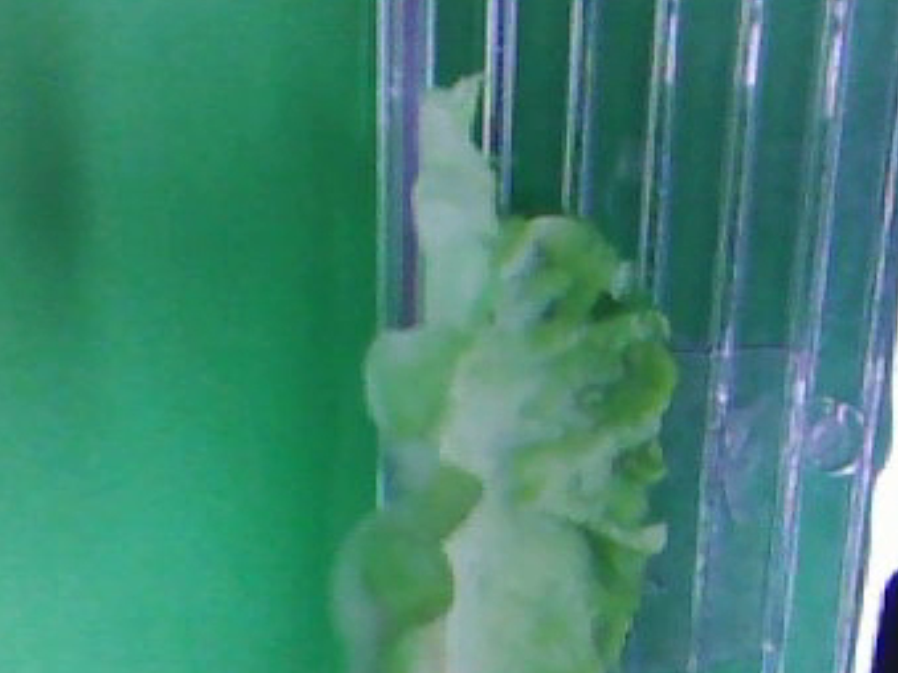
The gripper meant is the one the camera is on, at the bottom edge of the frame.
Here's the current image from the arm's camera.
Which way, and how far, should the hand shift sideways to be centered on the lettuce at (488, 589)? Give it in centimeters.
1.5 cm to the right
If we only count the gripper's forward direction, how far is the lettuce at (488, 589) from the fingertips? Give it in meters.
Around 0.064 m
